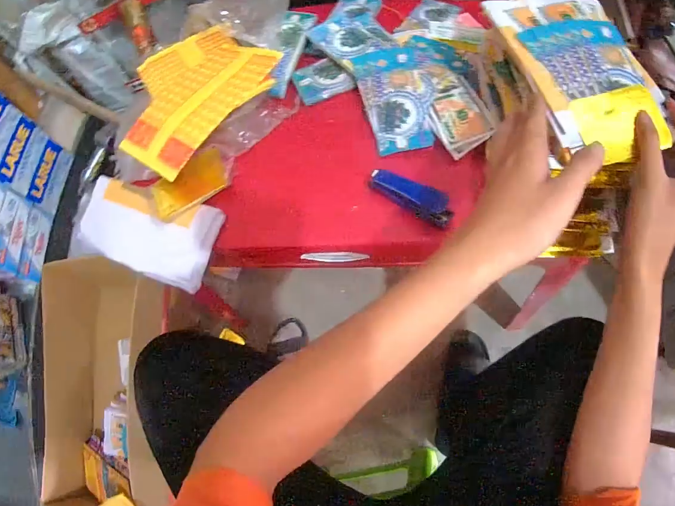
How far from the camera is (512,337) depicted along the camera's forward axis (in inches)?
28.71

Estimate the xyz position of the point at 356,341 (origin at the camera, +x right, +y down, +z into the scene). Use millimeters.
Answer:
(11, 54, 220)

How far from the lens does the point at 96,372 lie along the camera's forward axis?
0.872m

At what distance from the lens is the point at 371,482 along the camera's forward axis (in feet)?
2.172

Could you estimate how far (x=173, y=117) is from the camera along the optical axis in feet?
1.308

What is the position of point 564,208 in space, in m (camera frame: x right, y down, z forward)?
(0.150, -0.033, 0.210)

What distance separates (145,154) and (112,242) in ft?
0.415

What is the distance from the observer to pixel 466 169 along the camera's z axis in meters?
0.373

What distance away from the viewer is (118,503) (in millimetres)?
488

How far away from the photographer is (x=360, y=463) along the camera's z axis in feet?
2.313

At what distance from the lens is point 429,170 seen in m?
0.384

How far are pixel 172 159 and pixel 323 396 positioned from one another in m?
0.307

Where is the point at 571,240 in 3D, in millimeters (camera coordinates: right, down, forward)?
(239, -17, 323)

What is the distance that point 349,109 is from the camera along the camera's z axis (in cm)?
42.1
